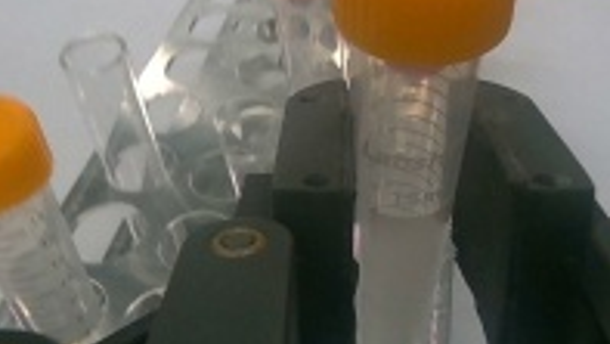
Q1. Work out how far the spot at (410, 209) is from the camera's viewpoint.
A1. Somewhere near 89 millimetres.

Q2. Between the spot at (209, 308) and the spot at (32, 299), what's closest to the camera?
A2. The spot at (209, 308) is nearer the lens.

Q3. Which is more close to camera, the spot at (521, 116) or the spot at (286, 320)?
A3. The spot at (286, 320) is nearer.

